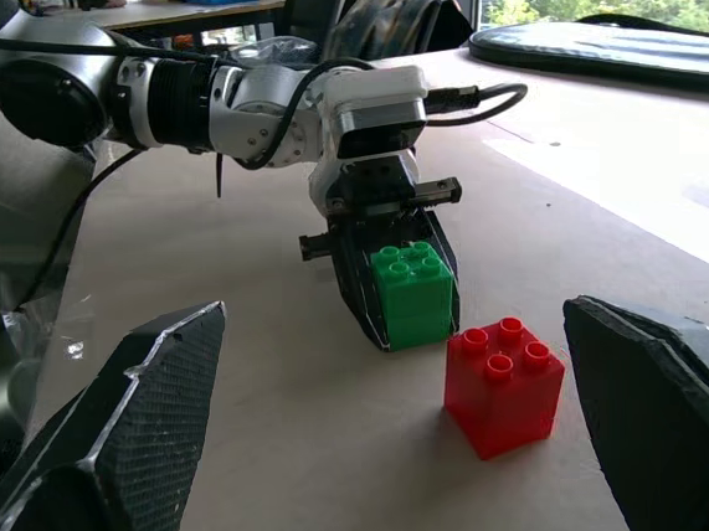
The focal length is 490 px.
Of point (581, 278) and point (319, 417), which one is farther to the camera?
point (581, 278)

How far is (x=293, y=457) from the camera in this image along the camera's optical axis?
0.188 meters

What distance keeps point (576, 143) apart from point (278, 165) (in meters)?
0.268

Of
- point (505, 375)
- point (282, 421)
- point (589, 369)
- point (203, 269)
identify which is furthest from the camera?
point (203, 269)

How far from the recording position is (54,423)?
0.203ft

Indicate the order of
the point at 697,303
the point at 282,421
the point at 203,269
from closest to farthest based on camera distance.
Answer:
the point at 282,421, the point at 697,303, the point at 203,269

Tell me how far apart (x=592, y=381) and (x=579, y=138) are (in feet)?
1.338

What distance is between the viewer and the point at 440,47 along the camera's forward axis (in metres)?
1.032

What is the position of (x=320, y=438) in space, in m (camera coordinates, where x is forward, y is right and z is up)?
(0.195, -0.013, -0.069)

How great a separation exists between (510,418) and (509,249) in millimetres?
142

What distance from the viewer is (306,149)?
327mm

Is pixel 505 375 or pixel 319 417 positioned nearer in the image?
pixel 505 375

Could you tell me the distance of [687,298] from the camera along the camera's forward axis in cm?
24.2

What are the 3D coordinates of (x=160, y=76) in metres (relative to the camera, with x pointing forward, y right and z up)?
(0.309, -0.125, 0.122)

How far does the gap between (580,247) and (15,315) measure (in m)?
0.322

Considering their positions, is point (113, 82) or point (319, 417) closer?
point (319, 417)

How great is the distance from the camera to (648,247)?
0.283m

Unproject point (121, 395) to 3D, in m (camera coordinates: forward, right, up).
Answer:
(0.064, -0.031, -0.017)

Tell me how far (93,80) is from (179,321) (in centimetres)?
27.9

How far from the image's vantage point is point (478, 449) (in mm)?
183

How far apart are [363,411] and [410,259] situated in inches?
2.87

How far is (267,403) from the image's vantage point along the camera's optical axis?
0.692ft

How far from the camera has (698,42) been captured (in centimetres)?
63.6
